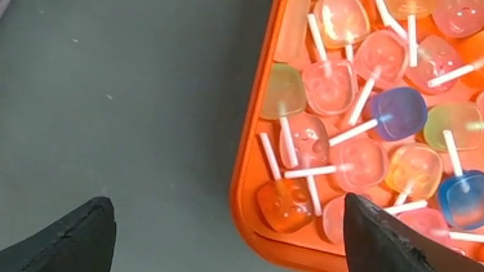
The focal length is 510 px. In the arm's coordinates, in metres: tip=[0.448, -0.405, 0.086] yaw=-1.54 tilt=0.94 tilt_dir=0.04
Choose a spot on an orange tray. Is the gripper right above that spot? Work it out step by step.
Orange tray: pixel (307, 252)
Where the gripper would land: (229, 201)
Error right in the picture ≈ 0.030 m
Error up in the picture ≈ -0.020 m
Picture right, in the arm's axes = (cos(yaw), sin(yaw)) = (cos(-1.54), sin(-1.54)) = (0.031, -1.000)
Picture up, in the arm's axes = (-sin(yaw), cos(yaw)) = (1.000, 0.031)
Move = error right · picture right + error up · picture up = 0.030 · (0.031, -1.000) + (-0.020) · (1.000, 0.031) = (-0.019, -0.031) m
New position = tip + move = (0.448, -0.405) + (-0.019, -0.031) = (0.429, -0.436) m
Length of the move = √((-0.019)² + (-0.031)²) = 0.036 m
Lined up (within 0.02 m)? 0.036 ≥ 0.02, so no
